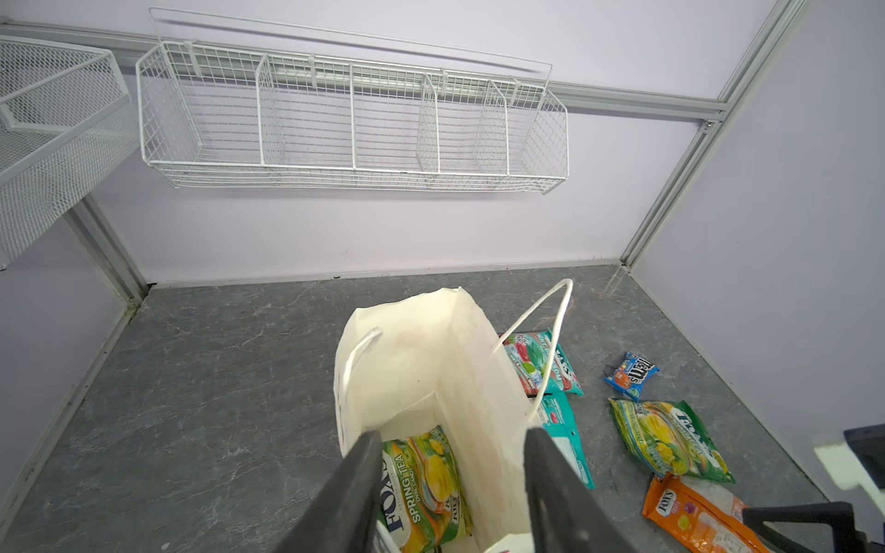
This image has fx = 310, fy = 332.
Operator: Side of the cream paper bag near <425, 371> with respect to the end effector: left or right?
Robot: left
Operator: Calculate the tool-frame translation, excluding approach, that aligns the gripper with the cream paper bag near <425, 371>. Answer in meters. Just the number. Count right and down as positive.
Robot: (-0.026, 0.210)
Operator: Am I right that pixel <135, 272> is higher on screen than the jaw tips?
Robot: yes
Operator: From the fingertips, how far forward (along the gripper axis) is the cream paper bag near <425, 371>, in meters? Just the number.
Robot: 0.256
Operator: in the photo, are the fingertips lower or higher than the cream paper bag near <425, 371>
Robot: lower
